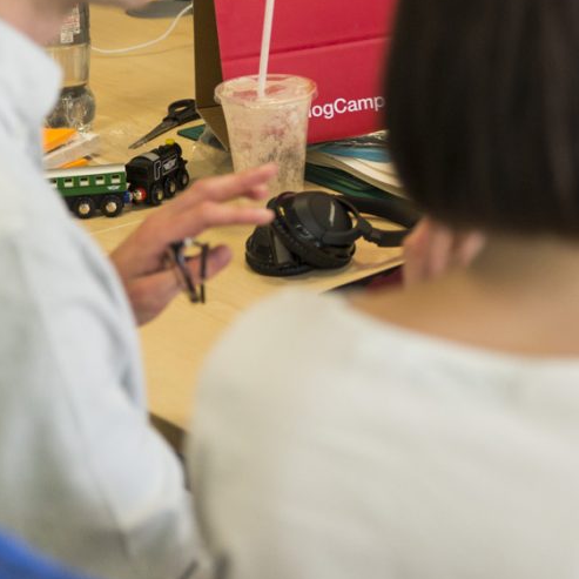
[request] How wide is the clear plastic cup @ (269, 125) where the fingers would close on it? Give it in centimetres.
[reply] 8.9 centimetres.
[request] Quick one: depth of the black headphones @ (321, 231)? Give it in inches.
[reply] 94.4 inches.
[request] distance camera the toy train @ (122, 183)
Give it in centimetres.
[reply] 254.2 centimetres.
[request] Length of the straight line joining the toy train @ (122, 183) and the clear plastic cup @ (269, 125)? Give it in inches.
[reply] 6.3 inches.
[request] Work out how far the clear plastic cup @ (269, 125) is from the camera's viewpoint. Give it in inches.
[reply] 100.4 inches.
